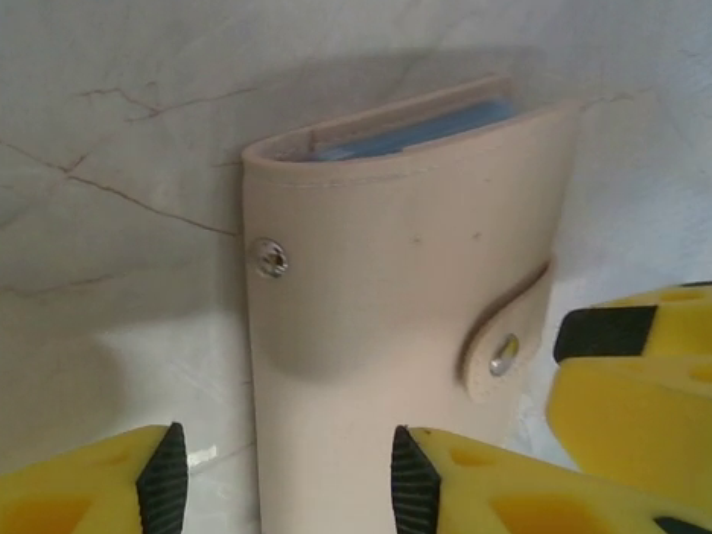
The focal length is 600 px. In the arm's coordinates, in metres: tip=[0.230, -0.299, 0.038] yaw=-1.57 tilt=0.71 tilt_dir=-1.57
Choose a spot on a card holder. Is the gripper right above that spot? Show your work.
Card holder: at (400, 268)
Going straight down, the gripper lands at: (210, 388)
Offset right in the image: about 0.026 m
Offset up in the image: about 0.023 m
Image right, in the arm's axes = (cos(yaw), sin(yaw)) = (cos(-1.57), sin(-1.57)) = (0.001, -1.000)
Image up, in the arm's axes = (-sin(yaw), cos(yaw)) = (1.000, 0.001)
Move = offset right * image right + offset up * image up = 0.026 * (0.001, -1.000) + 0.023 * (1.000, 0.001) = (0.023, -0.026) m
New position = tip + move = (0.230, -0.299) + (0.023, -0.026) = (0.253, -0.325) m
Distance to move = sqrt(0.023^2 + (-0.026)^2) = 0.035 m
Lined up (within 0.02 m)? 0.035 >= 0.02, so no
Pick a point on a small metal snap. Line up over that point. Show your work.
Small metal snap: at (508, 350)
Going straight down, the gripper lands at: (210, 388)
Offset right in the image: about 0.063 m
Offset up in the image: about -0.010 m (measured parallel to the ground, though from here the point appears above the landing spot)
Image right, in the arm's axes = (cos(yaw), sin(yaw)) = (cos(-1.57), sin(-1.57)) = (0.001, -1.000)
Image up, in the arm's axes = (-sin(yaw), cos(yaw)) = (1.000, 0.001)
Move = offset right * image right + offset up * image up = 0.063 * (0.001, -1.000) + (-0.010) * (1.000, 0.001) = (-0.010, -0.063) m
New position = tip + move = (0.230, -0.299) + (-0.010, -0.063) = (0.220, -0.362) m
Distance to move = sqrt((-0.010)^2 + (-0.063)^2) = 0.064 m
Lined up to begin with (within 0.02 m)? 0.064 >= 0.02, so no
